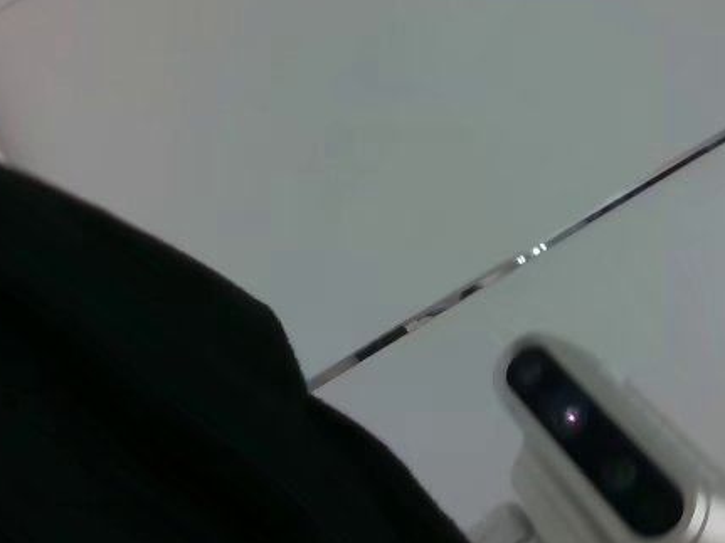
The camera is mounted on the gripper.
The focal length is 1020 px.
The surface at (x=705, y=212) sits 662 mm from the camera.
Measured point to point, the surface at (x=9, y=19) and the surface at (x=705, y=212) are 500 mm apart.
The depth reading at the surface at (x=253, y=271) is 703 mm.
